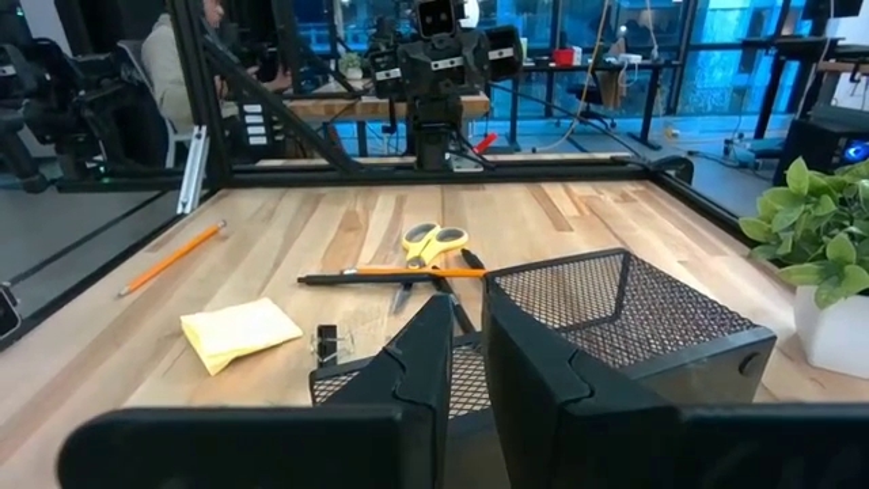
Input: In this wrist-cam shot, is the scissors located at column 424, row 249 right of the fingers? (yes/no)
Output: no
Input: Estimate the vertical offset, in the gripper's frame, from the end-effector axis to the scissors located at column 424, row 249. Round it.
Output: down 12 cm
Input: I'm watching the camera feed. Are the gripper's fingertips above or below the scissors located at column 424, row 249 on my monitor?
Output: below
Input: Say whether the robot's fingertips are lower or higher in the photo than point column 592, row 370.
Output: higher
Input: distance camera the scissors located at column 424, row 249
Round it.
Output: approximately 48 cm
